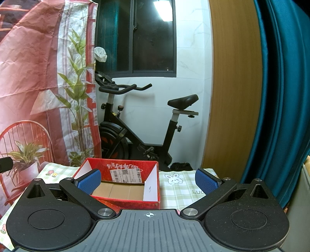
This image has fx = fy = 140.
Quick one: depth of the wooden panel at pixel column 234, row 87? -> around 0.64 m
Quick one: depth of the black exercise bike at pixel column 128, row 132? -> around 1.30 m
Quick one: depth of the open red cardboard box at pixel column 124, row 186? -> around 0.61 m
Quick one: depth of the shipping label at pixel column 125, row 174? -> around 0.61 m
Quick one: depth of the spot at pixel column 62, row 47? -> around 0.68 m
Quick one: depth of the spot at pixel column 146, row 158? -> around 1.38 m
